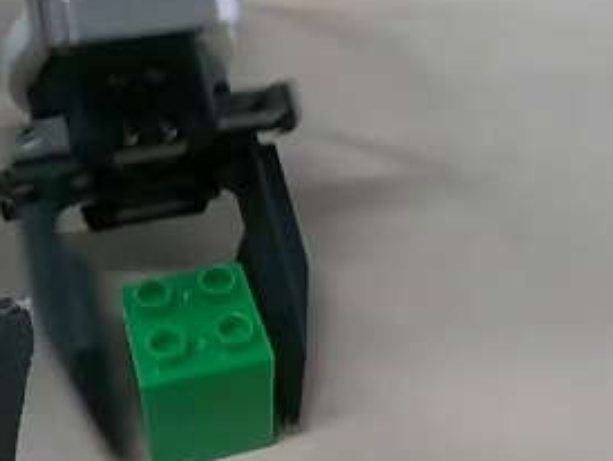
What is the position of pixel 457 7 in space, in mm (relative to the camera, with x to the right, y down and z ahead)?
(62, -92, 370)

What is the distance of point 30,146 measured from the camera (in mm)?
224

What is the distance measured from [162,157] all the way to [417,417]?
0.302 feet

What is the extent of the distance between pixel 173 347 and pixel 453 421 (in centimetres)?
7.5

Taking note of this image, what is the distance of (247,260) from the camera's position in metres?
0.230

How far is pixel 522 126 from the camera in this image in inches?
12.23

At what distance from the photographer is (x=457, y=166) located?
0.964 feet

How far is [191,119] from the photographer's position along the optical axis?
0.220 m

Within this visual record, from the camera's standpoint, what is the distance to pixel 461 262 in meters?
0.262

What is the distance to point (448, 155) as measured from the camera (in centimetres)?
29.8

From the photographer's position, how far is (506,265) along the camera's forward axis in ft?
0.857

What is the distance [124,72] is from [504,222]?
12.6cm

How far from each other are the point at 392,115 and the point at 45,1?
0.156 meters

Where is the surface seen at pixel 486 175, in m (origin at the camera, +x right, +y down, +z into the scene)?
(0.058, -0.018, 0.290)

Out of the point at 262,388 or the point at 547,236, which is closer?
the point at 262,388

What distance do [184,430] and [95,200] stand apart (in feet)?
0.221

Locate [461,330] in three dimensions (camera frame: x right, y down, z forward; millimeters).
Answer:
(42, 27, 244)

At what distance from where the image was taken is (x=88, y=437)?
217mm

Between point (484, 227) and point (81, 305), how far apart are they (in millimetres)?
125
